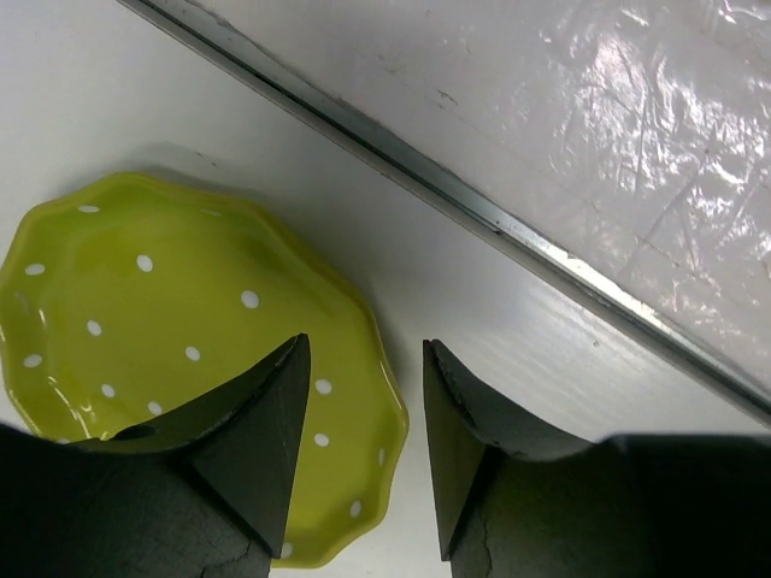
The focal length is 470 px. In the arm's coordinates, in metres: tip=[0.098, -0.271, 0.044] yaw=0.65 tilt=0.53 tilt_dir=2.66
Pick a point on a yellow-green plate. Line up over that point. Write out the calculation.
Yellow-green plate: pixel (148, 289)
Going straight down, the gripper lands at: (392, 301)
Gap right in the image ≈ -0.107 m
Gap up in the image ≈ -0.005 m (as if seen from straight overhead; perspective puts the point's pixel above the landing spot)
Image right, in the arm's axes = (cos(yaw), sin(yaw)) = (cos(0.65), sin(0.65)) = (0.796, 0.605)
Image up, in the arm's axes = (-sin(yaw), cos(yaw)) = (-0.605, 0.796)
Move = gap right × image right + gap up × image up = -0.107 × (0.796, 0.605) + (-0.005) × (-0.605, 0.796) = (-0.082, -0.069) m
New position = tip + move = (0.098, -0.271) + (-0.082, -0.069) = (0.016, -0.340) m
Length of the move = √((-0.082)² + (-0.069)²) = 0.107 m
Lined up before the move (within 0.02 m)? 0.107 ≥ 0.02, so no
